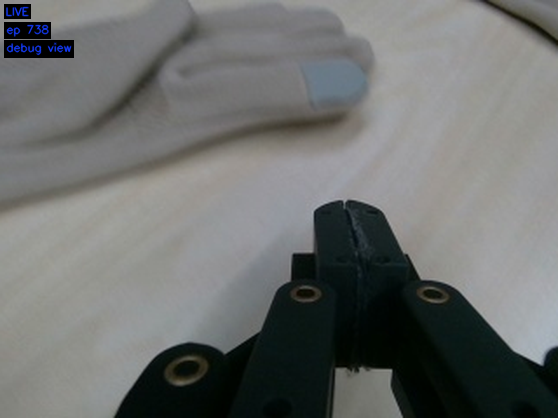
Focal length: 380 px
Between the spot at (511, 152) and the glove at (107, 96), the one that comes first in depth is the spot at (511, 152).
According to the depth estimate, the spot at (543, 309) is 121 millimeters from the camera.
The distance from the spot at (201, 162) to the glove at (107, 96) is 58 millimeters.
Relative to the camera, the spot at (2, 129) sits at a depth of 174 millimeters.
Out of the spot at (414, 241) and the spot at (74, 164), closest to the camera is the spot at (414, 241).
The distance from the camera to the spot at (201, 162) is 158 millimeters.
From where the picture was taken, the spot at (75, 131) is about 170 millimeters away.
